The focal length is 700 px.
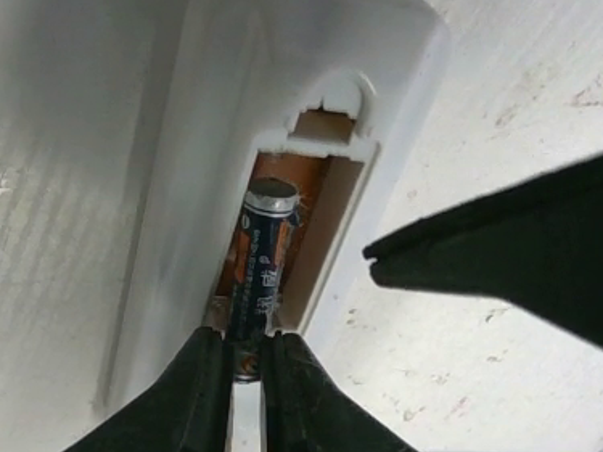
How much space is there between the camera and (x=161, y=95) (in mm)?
136

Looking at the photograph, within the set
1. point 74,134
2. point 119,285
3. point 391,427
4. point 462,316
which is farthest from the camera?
point 391,427

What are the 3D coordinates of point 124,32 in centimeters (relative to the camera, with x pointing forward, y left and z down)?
(12.7, 3.2, -3.5)

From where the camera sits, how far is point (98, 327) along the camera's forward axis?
0.549 ft

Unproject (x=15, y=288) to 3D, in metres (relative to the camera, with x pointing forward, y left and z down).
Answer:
(0.153, 0.065, 0.014)

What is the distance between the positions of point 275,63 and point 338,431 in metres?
0.060

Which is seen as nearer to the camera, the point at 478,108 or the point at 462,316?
the point at 478,108

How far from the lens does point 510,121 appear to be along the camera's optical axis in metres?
0.167

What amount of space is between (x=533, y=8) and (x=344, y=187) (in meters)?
0.056

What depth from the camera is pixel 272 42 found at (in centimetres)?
11.5

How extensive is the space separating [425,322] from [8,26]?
0.136 meters

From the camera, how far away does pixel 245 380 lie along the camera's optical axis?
144mm

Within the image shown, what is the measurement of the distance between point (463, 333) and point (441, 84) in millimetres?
89

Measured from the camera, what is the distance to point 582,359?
24.2cm

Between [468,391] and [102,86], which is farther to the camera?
[468,391]

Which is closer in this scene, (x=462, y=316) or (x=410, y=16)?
(x=410, y=16)

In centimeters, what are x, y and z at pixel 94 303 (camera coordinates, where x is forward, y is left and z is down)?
(16.2, 4.9, 1.8)

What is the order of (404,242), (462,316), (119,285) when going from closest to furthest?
(404,242) → (119,285) → (462,316)

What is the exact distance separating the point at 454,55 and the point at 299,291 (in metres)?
0.060

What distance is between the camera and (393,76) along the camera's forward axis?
125mm

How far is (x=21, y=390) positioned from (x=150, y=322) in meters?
0.048

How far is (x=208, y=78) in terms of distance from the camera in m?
0.121

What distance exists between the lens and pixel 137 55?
130 mm
